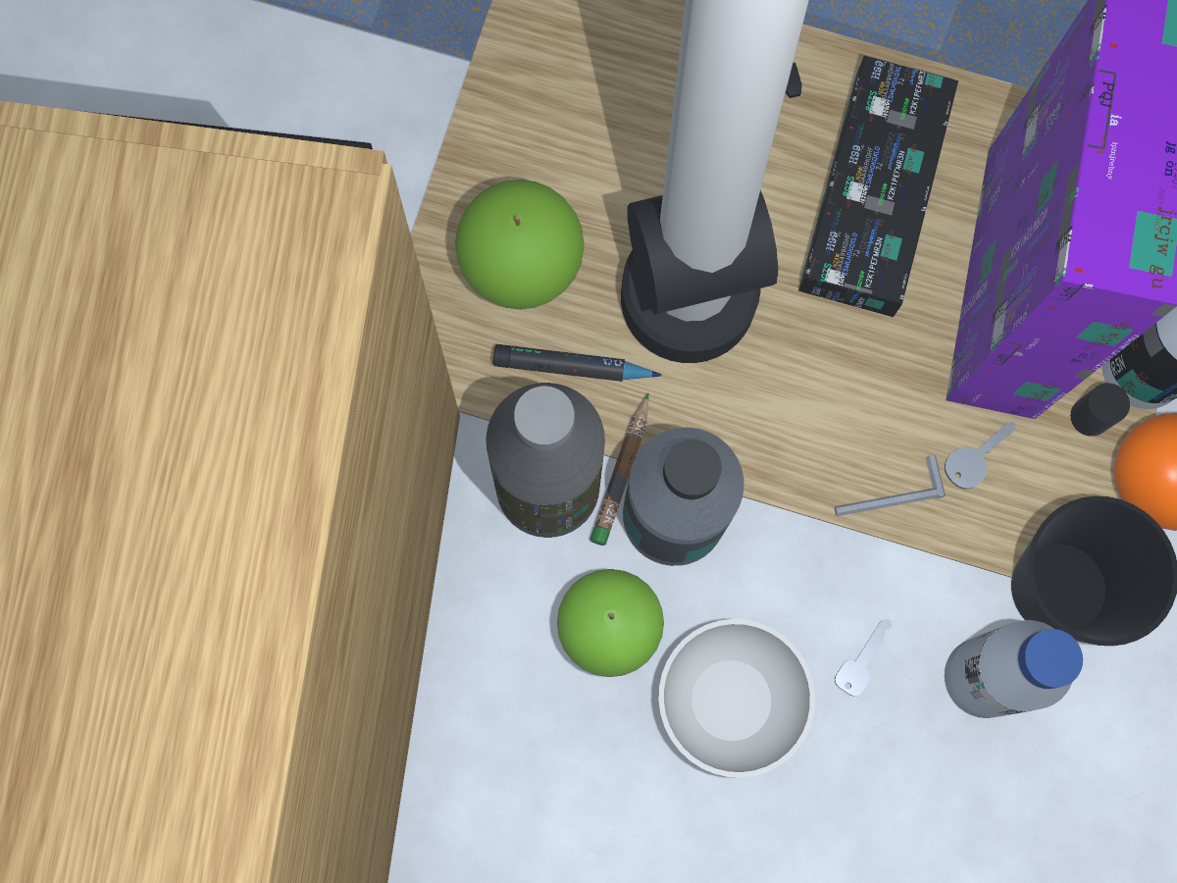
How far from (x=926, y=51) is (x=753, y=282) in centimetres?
121.6

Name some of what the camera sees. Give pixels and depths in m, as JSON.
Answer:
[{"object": "bottle", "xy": [546, 458], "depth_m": 0.812}, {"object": "box", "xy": [879, 186], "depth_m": 0.988}]

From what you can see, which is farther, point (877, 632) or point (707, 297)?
point (877, 632)

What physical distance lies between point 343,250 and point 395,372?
0.10m

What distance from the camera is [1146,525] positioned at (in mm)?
897

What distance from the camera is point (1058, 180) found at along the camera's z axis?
80.9 cm

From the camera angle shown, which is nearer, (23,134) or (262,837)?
(262,837)

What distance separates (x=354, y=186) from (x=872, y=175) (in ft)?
1.59

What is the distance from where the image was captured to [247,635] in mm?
551

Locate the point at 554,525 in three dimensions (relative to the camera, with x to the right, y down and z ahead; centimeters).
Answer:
(-2.0, 4.9, 92.3)

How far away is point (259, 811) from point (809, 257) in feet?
1.84

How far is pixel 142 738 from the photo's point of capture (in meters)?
0.54

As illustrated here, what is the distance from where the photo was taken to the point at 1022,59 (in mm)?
1987

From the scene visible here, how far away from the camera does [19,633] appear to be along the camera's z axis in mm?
550

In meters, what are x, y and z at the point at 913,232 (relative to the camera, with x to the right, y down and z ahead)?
(0.201, -0.130, 0.982)

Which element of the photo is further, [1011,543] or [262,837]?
[1011,543]

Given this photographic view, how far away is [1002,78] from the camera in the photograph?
1981 mm

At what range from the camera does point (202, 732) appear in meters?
0.54
